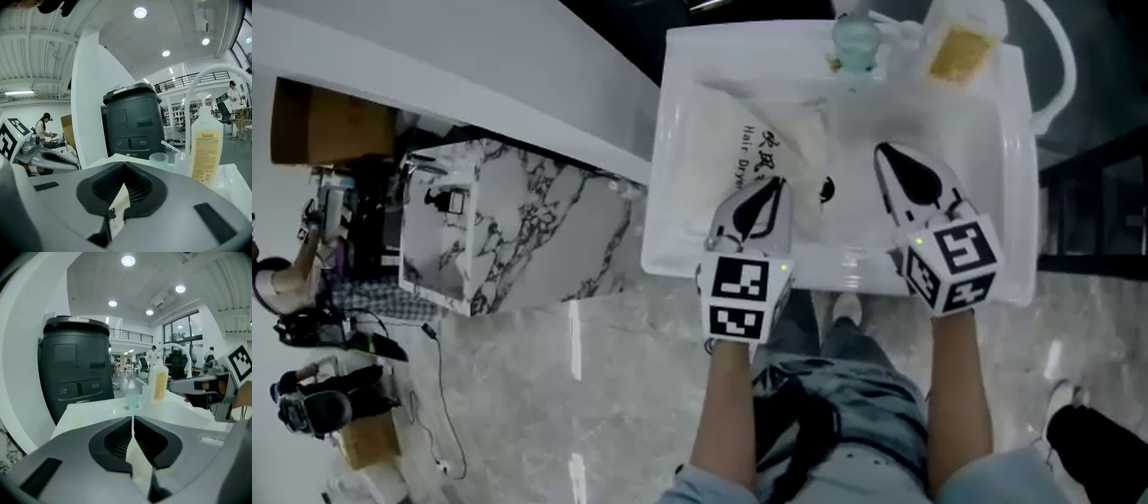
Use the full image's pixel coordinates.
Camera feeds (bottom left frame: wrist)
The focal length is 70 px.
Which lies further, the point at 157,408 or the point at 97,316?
the point at 97,316

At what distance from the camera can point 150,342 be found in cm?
578.1

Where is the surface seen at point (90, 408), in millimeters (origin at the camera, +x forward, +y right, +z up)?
(357, -188, -156)

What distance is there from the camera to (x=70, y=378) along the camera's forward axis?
1.460ft

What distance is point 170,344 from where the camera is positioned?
1.014ft

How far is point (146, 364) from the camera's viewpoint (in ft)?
8.638

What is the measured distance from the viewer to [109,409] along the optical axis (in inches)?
14.43

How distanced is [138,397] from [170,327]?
649.5 cm

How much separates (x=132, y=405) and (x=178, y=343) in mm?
5700

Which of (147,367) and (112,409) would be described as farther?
(147,367)

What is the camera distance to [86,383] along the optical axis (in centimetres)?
50.8

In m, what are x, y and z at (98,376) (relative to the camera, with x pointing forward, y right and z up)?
(0.556, -0.208, 0.013)

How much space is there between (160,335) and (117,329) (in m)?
3.316

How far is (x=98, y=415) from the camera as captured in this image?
0.323 metres

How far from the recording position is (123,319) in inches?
185.40

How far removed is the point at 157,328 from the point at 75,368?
6.788 m

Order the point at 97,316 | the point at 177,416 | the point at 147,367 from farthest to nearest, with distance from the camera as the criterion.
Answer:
the point at 97,316 > the point at 147,367 > the point at 177,416
